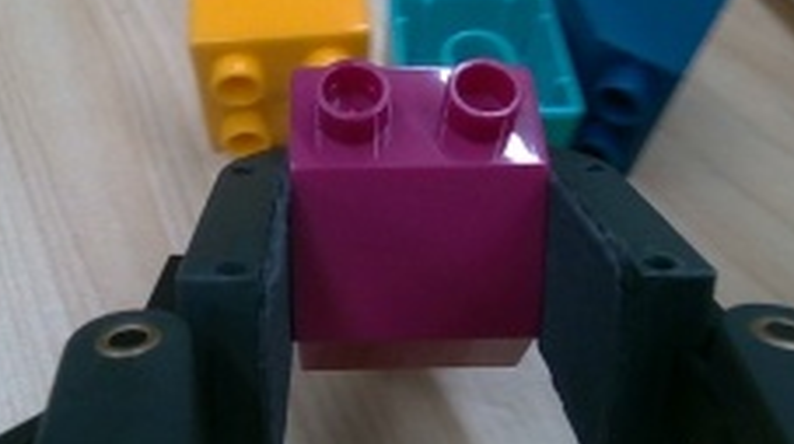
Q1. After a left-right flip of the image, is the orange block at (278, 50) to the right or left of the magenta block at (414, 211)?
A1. right

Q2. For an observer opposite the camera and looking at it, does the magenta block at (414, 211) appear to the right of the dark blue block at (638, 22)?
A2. yes

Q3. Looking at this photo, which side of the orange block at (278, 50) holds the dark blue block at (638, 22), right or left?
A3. right

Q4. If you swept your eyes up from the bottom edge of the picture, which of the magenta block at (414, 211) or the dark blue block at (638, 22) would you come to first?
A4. the magenta block

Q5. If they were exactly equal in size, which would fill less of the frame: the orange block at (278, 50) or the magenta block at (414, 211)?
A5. the orange block

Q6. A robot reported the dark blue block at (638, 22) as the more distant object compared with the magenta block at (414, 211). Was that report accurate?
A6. yes

